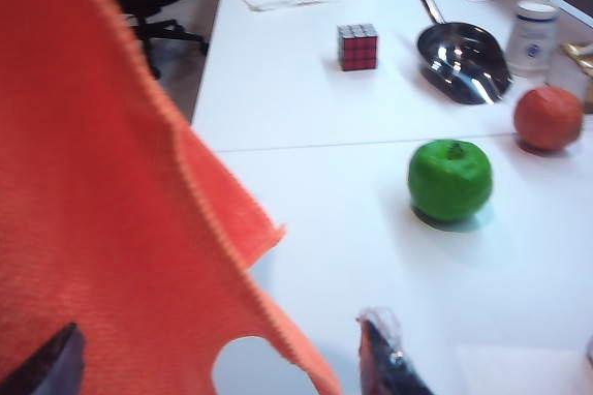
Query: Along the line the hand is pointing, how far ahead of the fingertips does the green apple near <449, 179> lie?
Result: ~29.6 centimeters
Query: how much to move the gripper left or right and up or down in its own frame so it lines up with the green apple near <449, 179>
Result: right 17.0 centimeters, then down 17.2 centimeters
